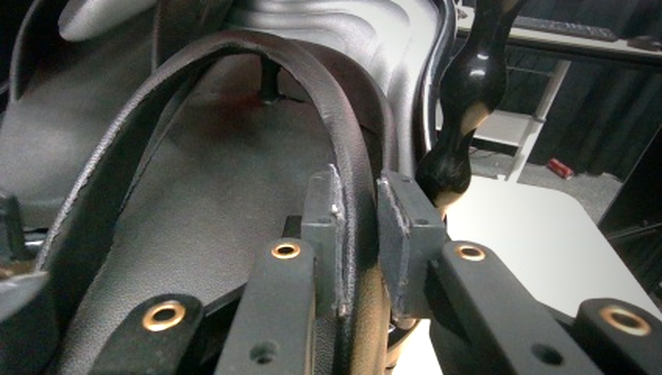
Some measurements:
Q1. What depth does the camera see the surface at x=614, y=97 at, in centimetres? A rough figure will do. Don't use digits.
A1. One hundred sixty-four centimetres.

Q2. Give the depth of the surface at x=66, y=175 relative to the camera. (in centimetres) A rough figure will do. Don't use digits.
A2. Sixteen centimetres.

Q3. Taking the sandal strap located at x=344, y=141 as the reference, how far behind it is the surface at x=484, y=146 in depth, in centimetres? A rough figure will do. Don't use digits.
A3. One hundred fifty-one centimetres.

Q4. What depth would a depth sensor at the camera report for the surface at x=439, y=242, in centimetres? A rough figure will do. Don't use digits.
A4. Seven centimetres.

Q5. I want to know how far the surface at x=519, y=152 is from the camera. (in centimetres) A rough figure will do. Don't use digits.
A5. One hundred fifty-seven centimetres.

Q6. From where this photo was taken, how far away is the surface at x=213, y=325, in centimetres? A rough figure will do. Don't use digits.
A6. Six centimetres.

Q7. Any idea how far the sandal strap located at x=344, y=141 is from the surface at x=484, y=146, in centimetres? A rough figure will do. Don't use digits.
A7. One hundred sixty-nine centimetres.

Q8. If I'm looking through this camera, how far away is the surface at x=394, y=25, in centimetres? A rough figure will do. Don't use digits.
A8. Twenty-five centimetres.

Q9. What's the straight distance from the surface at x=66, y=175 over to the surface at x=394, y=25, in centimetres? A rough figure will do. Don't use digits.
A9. Twenty-two centimetres.

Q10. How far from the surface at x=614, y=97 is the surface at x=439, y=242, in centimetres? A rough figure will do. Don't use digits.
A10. Two hundred thirteen centimetres.

